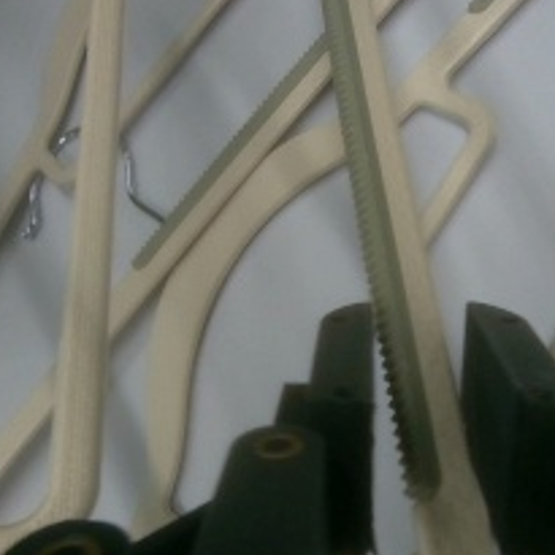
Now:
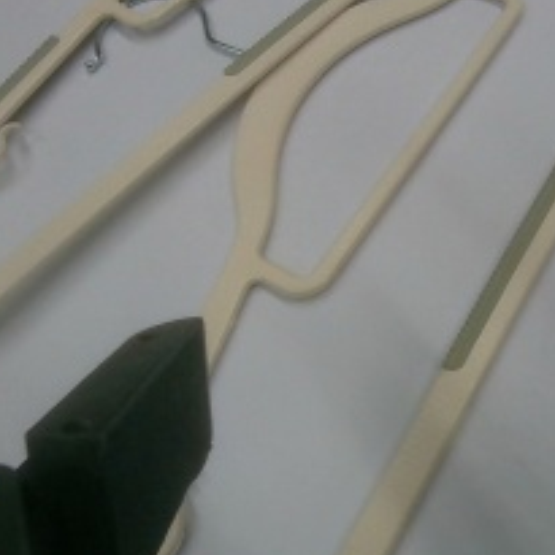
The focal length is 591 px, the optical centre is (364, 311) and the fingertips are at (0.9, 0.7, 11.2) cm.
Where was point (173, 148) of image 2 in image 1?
[93, 352]
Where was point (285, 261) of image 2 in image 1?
[193, 508]
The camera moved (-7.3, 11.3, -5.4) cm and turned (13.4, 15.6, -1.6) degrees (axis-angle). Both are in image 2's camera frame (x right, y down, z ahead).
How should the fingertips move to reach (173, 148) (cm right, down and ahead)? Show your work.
In image 1: (93, 352)
Lens distortion: small
Corrected for the turn = (93, 352) rotated by (-13.4, -15.6, 1.6) degrees = (-162, 507)
Parallax in y = 507 - 148 = 359 px
Pixels from centre = 507 - 311 = 196 px
Depth = (focal length * move down - pixels from centre * move ahead) / parallax = (591 * 11.3 - 196 * (-5.4)) / 359 = (6678.3 - (-1058.4)) / 359 = 7736.7 / 359 = 21.6 cm
Right of the camera = (x - centre x) * depth / focal length = (173 - 364) * 21.6 / 591 = -7.0 cm
Down from the camera = (y - centre y) * depth / focal length = (148 - 311) * 21.6 / 591 = -6.0 cm
Offset = (right, down, depth) - fingertips = (-7.0, -6.0, 21.6) - (0.9, 0.7, 11.2) = (-7.9, -6.7, 10.4) cm
Between the fingers? no
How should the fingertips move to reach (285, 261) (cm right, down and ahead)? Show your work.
In image 1: (193, 508)
Lens distortion: small
Corrected for the turn = (193, 508) rotated by (-13.4, -15.6, 1.6) degrees = (-49, 713)
Parallax in y = 713 - 261 = 452 px
Pixels from centre = 713 - 311 = 402 px
Depth = (focal length * move down - pixels from centre * move ahead) / parallax = (591 * 11.3 - 402 * (-5.4)) / 452 = (6678.3 - (-2170.8)) / 452 = 8849.1 / 452 = 19.6 cm
Right of the camera = (x - centre x) * depth / focal length = (285 - 364) * 19.6 / 591 = -2.6 cm
Down from the camera = (y - centre y) * depth / focal length = (261 - 311) * 19.6 / 591 = -1.7 cm
Offset = (right, down, depth) - fingertips = (-2.6, -1.7, 19.6) - (0.9, 0.7, 11.2) = (-3.5, -2.4, 8.4) cm
Between the fingers? no
